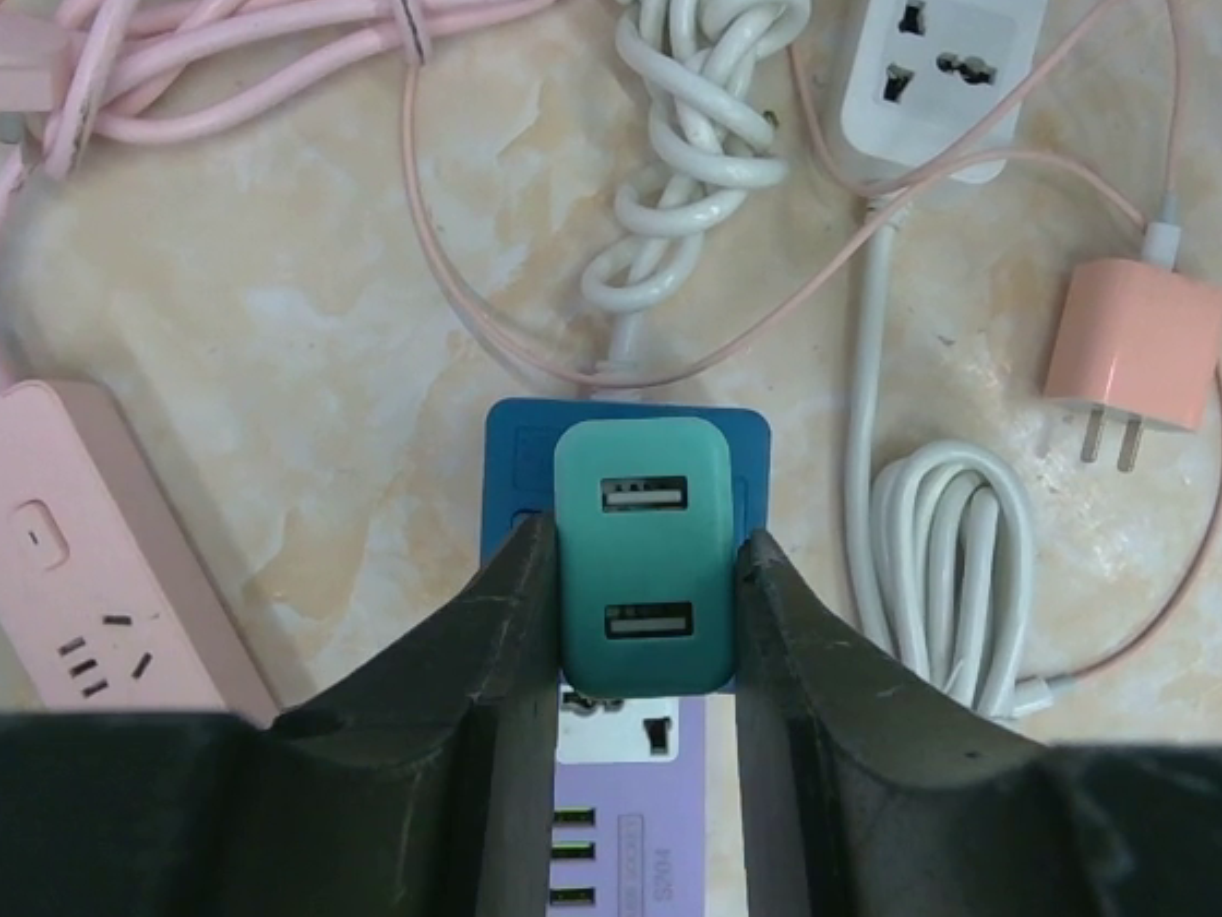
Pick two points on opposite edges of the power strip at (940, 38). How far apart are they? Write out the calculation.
Physical span ≈ 5.2 cm
Opposite edges: (851, 18), (1032, 60)
Span in the image = √((1032 - 851)² + (60 - 18)²) = 186 px
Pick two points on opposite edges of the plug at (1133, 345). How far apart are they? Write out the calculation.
Physical span ≈ 4.4 cm
Opposite edges: (1059, 327), (1216, 365)
Span in the image = √((1216 - 1059)² + (365 - 327)²) = 162 px
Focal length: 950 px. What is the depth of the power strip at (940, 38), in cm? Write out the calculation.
Depth = focal length · physical span / span in the image = 950 · 5.2 / 186 = 26.6 cm
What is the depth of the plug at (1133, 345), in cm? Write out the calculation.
Depth = focal length · physical span / span in the image = 950 · 4.4 / 162 = 25.8 cm
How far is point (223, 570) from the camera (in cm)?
27.8
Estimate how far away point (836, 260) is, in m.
0.271
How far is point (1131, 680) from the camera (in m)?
0.296
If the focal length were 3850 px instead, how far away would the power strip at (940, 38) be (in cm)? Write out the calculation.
Depth = focal length · physical span / span in the image = 3850 · 5.2 / 186 = 107.6 cm
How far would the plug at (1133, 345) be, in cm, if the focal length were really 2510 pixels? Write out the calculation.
Depth = focal length · physical span / span in the image = 2510 · 4.4 / 162 = 68.2 cm
